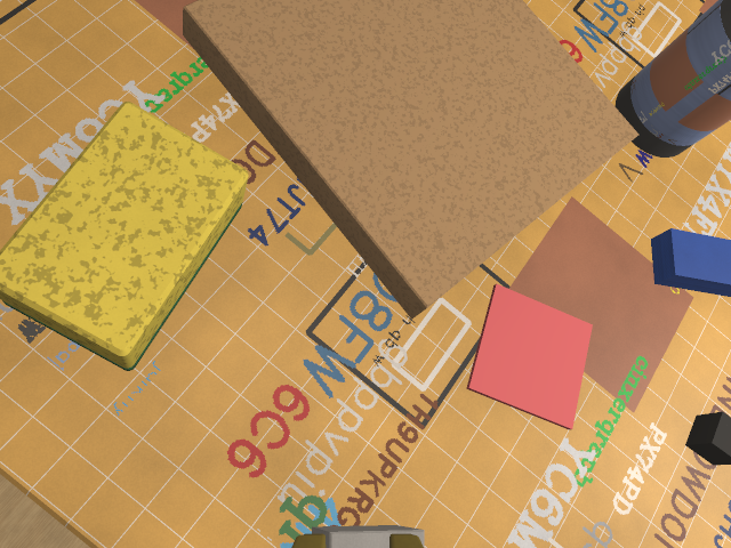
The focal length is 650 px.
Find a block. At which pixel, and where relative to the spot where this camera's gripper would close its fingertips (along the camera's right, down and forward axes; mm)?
(712,437), offset (175, 26, 189)

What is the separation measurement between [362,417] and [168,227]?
0.395 ft

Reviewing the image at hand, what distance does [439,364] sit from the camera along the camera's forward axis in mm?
315

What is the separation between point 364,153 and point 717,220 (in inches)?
9.01

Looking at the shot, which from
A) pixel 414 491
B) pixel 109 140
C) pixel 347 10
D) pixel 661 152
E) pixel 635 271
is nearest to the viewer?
pixel 109 140

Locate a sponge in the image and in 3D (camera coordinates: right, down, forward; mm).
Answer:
(121, 235), at (-97, -15, 257)

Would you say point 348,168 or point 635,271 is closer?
point 348,168

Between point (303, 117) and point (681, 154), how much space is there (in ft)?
0.80

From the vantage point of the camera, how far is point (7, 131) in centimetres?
29.4

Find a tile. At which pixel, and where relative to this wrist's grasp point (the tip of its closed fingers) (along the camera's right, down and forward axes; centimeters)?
(530, 357), offset (8.5, -1.3, 19.1)

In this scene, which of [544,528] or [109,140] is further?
[544,528]

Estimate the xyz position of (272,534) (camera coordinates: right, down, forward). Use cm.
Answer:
(-3.9, 11.0, 27.1)

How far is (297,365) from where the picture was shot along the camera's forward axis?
296 mm

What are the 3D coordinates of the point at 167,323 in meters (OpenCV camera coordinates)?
(-0.088, 0.022, 0.287)

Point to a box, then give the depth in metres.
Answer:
(414, 121), 0.327 metres

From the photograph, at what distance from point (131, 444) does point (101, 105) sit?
160 millimetres

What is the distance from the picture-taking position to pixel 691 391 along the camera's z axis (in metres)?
0.35

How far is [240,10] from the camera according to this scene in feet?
1.05

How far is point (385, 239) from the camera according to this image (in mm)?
302

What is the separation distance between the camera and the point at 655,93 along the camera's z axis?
1.195 ft

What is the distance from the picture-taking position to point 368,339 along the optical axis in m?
0.31
